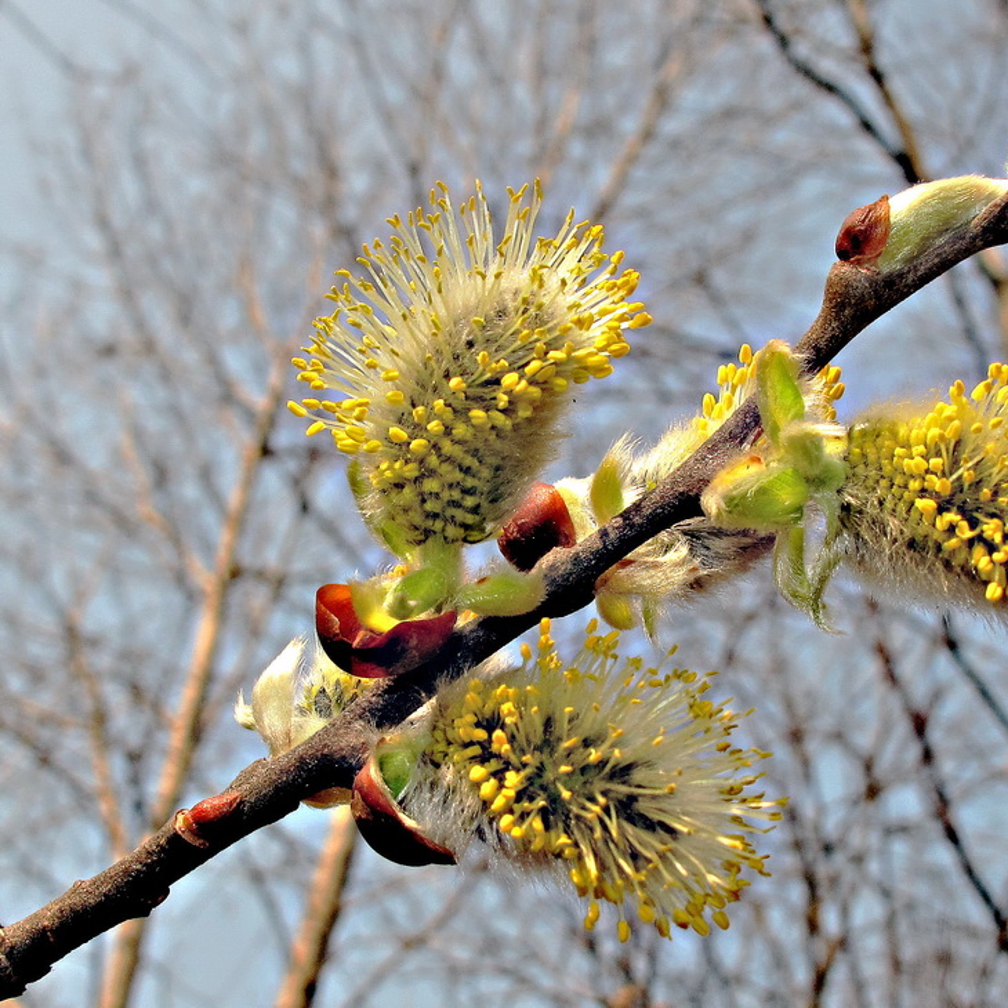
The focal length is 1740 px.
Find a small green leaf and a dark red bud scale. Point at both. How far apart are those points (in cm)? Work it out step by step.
Small green leaf: pixel (758, 497), depth: about 14.7 cm
Dark red bud scale: pixel (372, 642), depth: about 15.2 cm
Gap across the image: about 3.6 cm
Depth gap = 15.2 - 14.7 = 0.5 cm
Straight-line distance = sqrt(gap across the image^2 + depth gap^2) = sqrt(3.6^2 + 0.5^2) = 3.6 cm
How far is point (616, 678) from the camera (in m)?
0.165
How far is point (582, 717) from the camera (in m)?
0.161
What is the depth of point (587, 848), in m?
0.157
